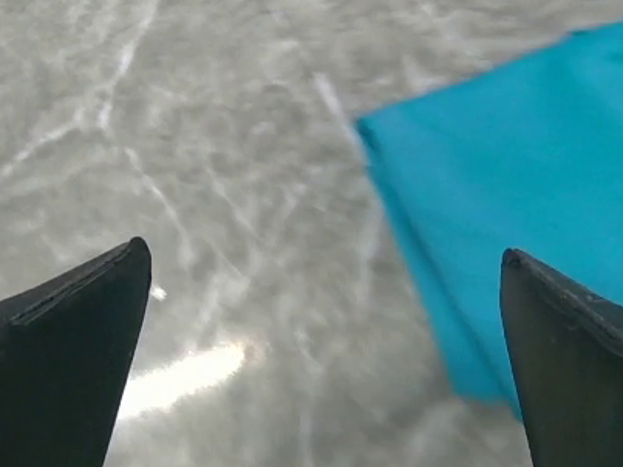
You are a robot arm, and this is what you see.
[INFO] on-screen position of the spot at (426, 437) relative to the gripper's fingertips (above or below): below
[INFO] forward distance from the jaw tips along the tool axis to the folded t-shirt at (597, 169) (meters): 0.168
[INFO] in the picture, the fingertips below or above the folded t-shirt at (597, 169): below
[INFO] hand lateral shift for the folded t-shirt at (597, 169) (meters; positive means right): 0.159
